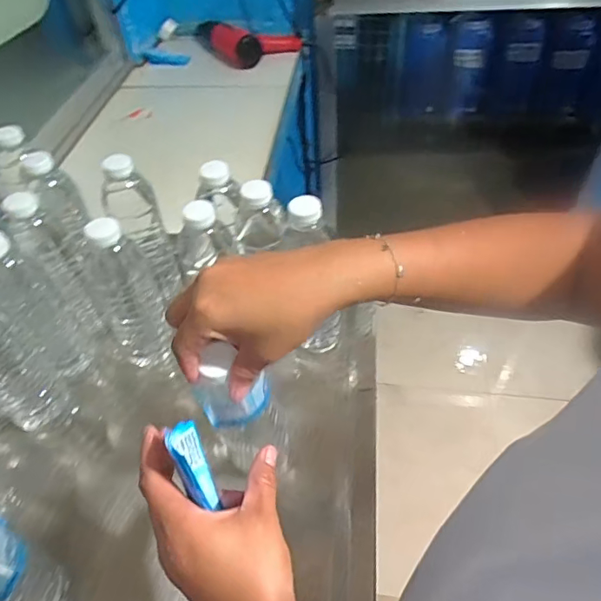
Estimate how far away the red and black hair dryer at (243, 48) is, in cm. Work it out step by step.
Opposite edges: (196, 31), (301, 49)
Physical size ≈ 27.6 cm
Size in the image = √((301 - 196)² + (49 - 31)²) = 107 px
Focal length ≈ 490 px
Depth = focal length · physical size / size in the image = 490 · 27.6 / 107 = 126.4 cm
